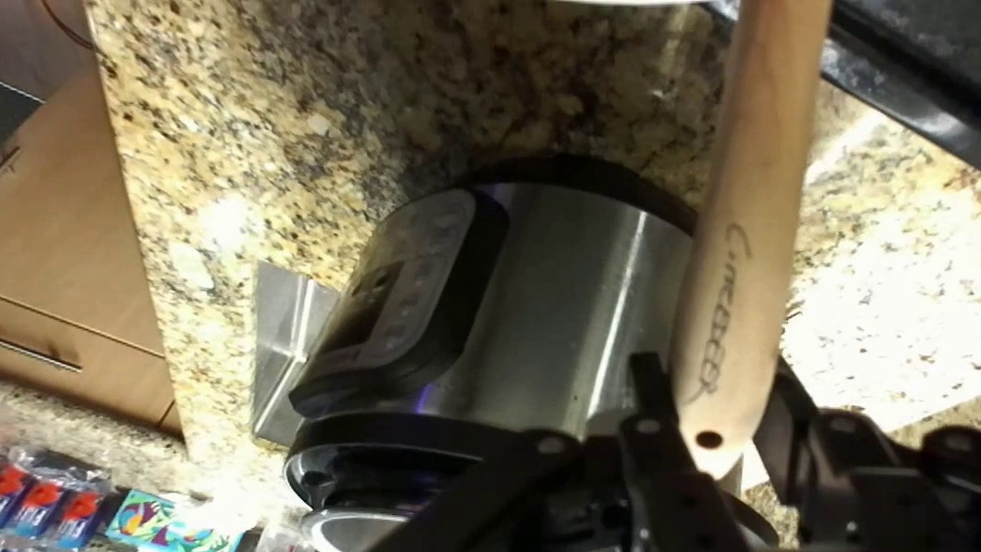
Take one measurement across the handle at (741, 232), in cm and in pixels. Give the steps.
True size ≈ 2.1 cm
Opposite edges: (699, 225), (793, 242)
Size in pixels = √((793 − 699)² + (242 − 225)²) = 96 px
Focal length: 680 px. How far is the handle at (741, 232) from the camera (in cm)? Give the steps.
Depth = focal length × true size ÷ size in pixels = 680 × 2.1 ÷ 96 = 14.9 cm
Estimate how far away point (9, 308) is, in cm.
110.9
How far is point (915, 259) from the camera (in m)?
0.392
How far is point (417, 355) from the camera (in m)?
0.283
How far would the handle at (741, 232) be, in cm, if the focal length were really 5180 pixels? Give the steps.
Depth = focal length × true size ÷ size in pixels = 5180 × 2.1 ÷ 96 = 113.3 cm
